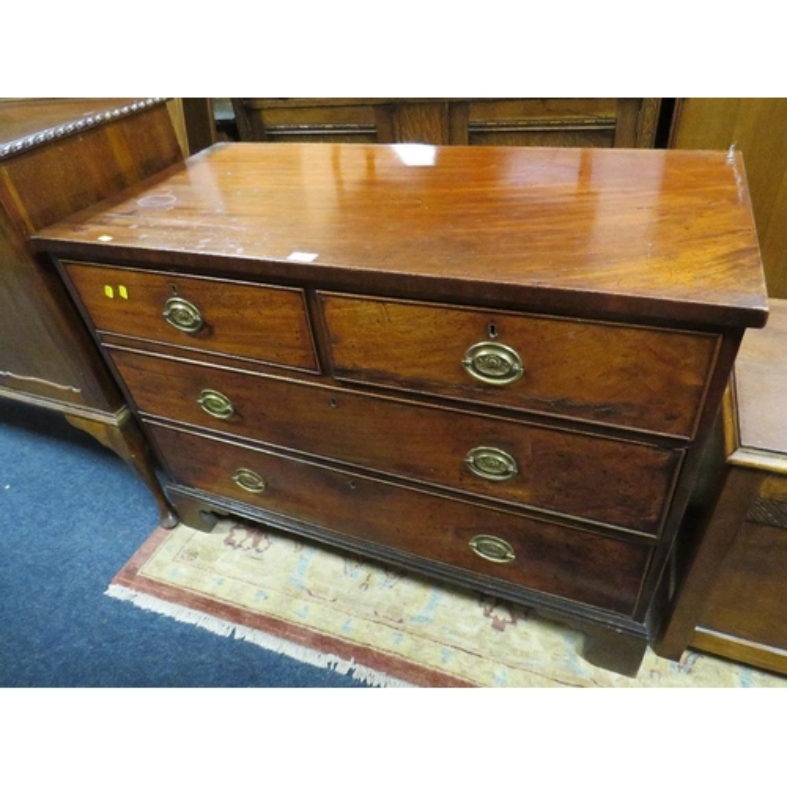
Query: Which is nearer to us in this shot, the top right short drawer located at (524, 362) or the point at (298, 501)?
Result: Between the point at (298, 501) and the top right short drawer located at (524, 362), the nearer to the camera turns out to be the top right short drawer located at (524, 362).
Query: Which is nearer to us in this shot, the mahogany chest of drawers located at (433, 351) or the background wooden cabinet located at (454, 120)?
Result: Between the background wooden cabinet located at (454, 120) and the mahogany chest of drawers located at (433, 351), the nearer to the camera turns out to be the mahogany chest of drawers.
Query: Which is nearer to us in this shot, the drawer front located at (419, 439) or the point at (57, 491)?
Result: Between the point at (57, 491) and the drawer front located at (419, 439), the nearer to the camera turns out to be the drawer front located at (419, 439).
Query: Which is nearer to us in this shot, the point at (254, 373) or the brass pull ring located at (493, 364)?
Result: Between the brass pull ring located at (493, 364) and the point at (254, 373), the nearer to the camera turns out to be the brass pull ring located at (493, 364).
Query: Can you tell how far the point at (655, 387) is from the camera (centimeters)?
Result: The distance between the lens and the point at (655, 387) is 93.9 centimeters.
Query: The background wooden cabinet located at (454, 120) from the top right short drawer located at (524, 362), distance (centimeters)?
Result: The real-world distance between the background wooden cabinet located at (454, 120) and the top right short drawer located at (524, 362) is approximately 106.3 centimeters.
